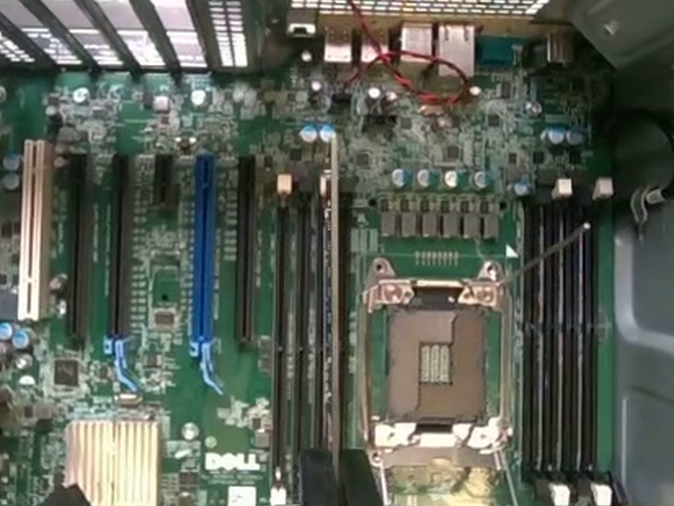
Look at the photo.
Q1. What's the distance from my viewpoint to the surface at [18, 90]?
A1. 30.6 centimetres

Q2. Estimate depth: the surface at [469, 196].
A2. 33.1 centimetres

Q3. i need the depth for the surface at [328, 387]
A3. 31.8 centimetres

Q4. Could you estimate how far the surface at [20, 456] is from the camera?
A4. 30.7 centimetres

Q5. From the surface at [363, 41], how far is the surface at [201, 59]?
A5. 7.9 centimetres

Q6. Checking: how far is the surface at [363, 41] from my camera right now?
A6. 31.0 centimetres

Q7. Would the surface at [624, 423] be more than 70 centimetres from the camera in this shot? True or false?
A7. false

